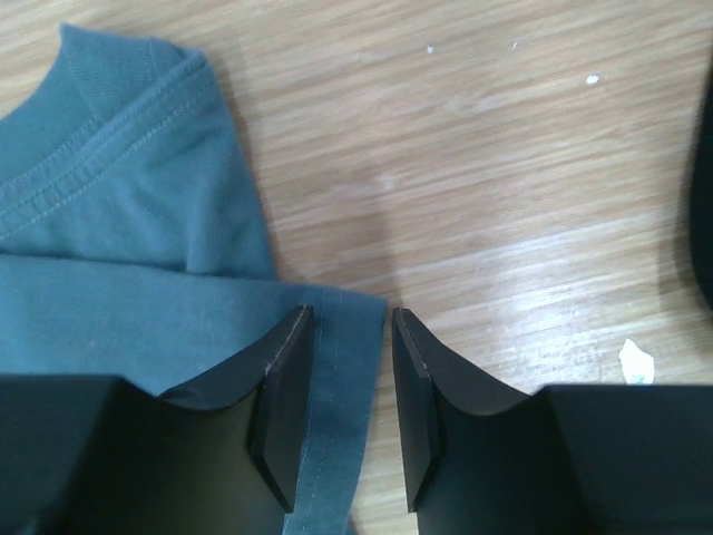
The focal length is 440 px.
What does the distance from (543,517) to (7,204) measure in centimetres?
19.0

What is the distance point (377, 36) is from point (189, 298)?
0.351 feet

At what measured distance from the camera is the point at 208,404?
6.8cm

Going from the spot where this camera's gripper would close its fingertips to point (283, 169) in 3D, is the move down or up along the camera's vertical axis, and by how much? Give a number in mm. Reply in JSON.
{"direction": "up", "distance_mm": 51}

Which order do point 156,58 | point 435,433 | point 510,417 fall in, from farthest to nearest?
point 156,58
point 435,433
point 510,417

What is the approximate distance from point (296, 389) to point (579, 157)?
0.375 feet

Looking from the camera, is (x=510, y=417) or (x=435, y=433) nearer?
(x=510, y=417)

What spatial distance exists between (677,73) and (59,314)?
0.723ft

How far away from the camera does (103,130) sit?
0.464 ft

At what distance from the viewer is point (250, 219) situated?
5.79 inches

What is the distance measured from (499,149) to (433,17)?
0.048m

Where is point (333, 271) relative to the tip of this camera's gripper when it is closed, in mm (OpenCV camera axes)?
(-6, -16, 3)

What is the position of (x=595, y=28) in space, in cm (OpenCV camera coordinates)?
(7.5, -7.5, 13.6)

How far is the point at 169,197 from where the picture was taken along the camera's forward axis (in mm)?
148

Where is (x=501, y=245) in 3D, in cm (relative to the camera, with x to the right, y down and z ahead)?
(4.8, -0.7, 14.6)

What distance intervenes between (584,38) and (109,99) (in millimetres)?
153

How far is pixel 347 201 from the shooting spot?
149 mm

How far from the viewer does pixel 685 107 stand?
13.6cm

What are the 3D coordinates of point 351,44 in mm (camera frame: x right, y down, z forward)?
(-2, -74, 144)

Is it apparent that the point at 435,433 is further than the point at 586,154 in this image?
No

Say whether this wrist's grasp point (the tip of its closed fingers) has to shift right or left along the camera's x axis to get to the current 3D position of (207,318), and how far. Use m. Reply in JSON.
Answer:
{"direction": "left", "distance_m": 0.048}

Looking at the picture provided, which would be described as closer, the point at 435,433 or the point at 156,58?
the point at 435,433

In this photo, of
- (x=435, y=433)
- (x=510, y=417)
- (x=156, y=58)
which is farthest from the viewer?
(x=156, y=58)

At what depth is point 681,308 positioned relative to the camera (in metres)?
0.143

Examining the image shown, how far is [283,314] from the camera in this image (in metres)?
0.148

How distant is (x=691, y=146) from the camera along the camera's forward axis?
13.8 cm

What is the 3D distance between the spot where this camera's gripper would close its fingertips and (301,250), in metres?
0.029
